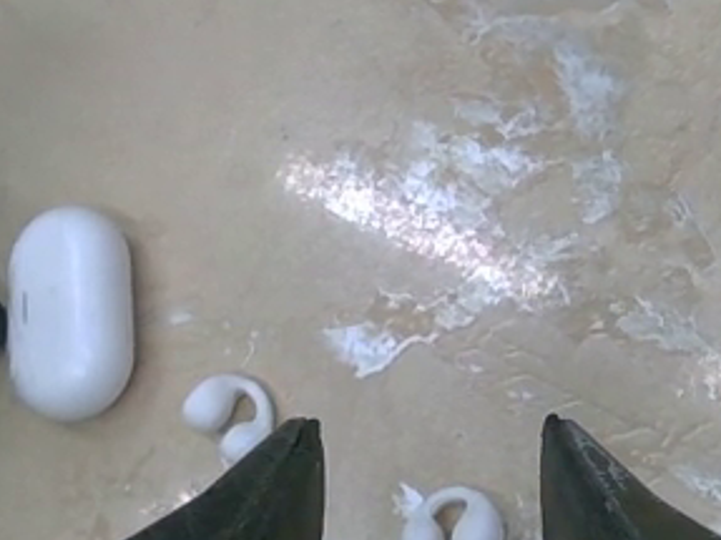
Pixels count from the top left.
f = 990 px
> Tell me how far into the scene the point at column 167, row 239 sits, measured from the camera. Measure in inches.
12.8
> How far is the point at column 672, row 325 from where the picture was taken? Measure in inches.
10.3
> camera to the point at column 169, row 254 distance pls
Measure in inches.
12.7
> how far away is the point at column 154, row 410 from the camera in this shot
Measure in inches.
12.2
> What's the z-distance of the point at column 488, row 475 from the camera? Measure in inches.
10.6
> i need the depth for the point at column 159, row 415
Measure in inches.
12.2
